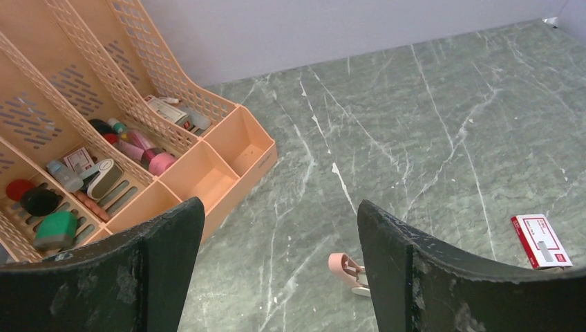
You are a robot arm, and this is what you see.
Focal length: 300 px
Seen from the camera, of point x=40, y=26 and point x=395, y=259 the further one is point x=40, y=26.
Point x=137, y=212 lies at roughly 38 centimeters from the camera.
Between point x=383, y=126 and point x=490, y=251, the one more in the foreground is point x=490, y=251.
